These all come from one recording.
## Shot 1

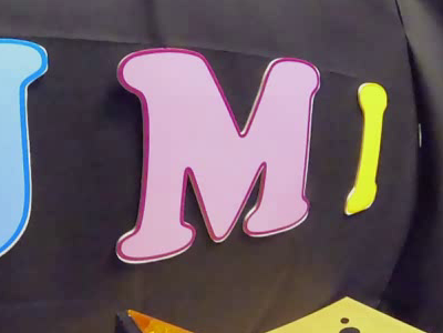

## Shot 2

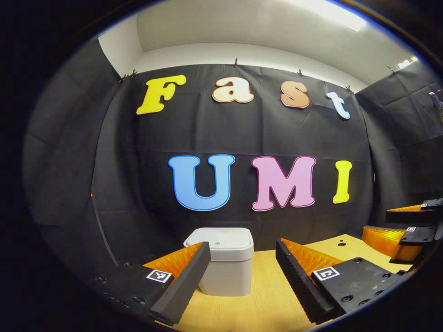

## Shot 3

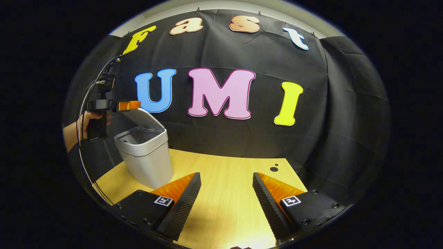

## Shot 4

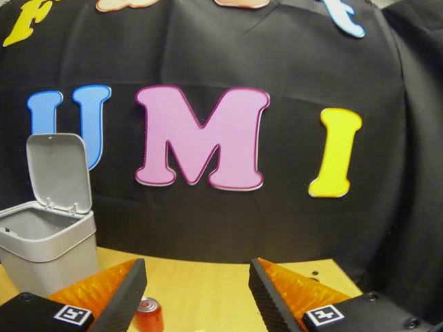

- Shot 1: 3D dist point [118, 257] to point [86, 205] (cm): 10.4
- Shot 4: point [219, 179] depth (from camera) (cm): 55.7
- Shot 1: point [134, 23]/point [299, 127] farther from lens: point [299, 127]
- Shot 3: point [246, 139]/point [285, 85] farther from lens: point [246, 139]
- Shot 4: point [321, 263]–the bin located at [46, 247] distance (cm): 82.8
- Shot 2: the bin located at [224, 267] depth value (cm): 31.9
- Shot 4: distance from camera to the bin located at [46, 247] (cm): 23.3
